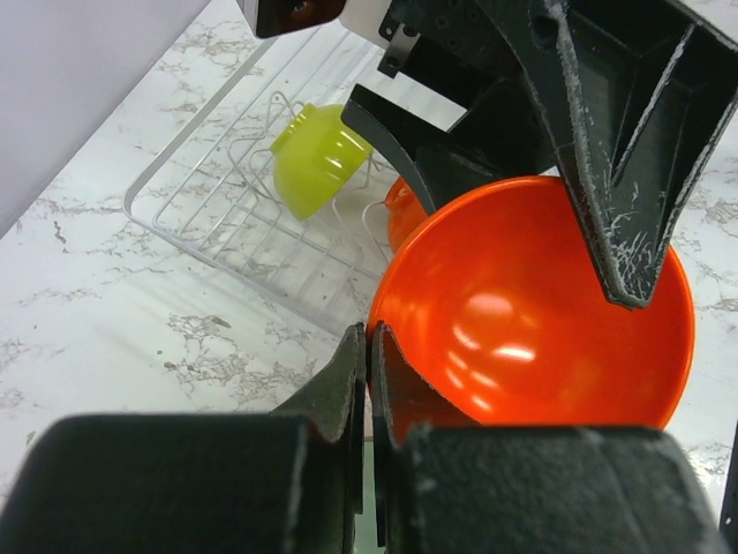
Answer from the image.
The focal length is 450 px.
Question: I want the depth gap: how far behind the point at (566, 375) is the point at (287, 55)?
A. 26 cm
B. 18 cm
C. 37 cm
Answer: C

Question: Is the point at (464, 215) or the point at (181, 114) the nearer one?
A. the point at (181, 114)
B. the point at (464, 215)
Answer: B

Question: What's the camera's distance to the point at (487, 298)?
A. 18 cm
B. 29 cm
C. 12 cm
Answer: A

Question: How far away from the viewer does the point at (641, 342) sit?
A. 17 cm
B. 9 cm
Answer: A

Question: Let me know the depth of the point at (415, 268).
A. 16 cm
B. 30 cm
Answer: A

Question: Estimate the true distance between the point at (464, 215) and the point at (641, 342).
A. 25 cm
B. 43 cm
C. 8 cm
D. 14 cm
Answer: C

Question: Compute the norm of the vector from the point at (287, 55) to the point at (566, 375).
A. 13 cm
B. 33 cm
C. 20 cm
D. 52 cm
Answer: D

